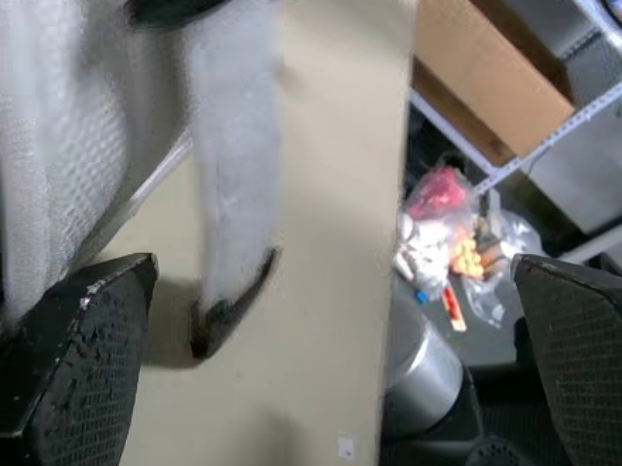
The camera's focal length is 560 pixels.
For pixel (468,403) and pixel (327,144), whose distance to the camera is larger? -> Pixel (468,403)
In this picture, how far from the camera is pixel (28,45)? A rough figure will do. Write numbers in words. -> Six centimetres
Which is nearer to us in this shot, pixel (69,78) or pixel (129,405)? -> Pixel (69,78)
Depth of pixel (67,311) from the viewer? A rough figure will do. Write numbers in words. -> Seven centimetres
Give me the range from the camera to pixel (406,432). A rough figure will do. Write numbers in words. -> Thirty-two centimetres
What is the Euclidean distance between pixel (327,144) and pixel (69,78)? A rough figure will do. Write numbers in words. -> Twelve centimetres
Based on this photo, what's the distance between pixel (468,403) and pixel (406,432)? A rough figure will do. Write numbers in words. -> Four centimetres
